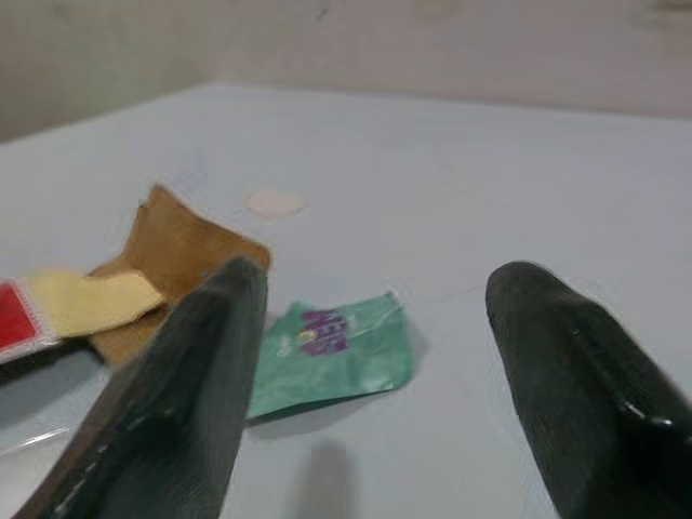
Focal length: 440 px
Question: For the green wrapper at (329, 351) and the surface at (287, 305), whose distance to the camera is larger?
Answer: The surface at (287, 305).

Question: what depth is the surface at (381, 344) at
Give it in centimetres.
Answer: 20.8 centimetres.

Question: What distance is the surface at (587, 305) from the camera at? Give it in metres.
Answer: 0.073 metres.

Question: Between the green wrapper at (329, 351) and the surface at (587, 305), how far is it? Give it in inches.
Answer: 5.8 inches.

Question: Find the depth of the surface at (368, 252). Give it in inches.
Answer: 11.7 inches.

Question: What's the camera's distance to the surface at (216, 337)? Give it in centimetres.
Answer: 6.7 centimetres.

